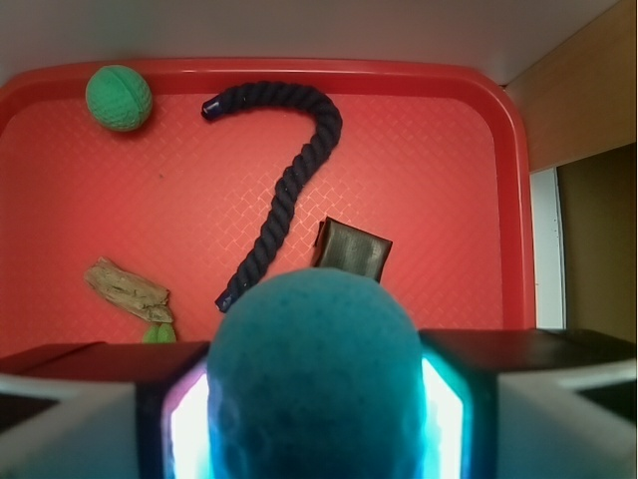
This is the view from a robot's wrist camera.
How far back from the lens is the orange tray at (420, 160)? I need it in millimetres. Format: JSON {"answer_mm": 236}
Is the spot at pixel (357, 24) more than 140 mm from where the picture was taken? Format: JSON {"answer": true}
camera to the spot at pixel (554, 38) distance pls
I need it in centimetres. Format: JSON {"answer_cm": 18.8}
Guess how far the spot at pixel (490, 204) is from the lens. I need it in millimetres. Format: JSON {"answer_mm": 240}
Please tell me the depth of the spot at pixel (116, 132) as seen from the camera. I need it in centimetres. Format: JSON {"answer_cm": 21.6}
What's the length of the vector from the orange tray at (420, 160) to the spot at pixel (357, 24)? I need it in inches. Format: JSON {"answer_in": 3.9}
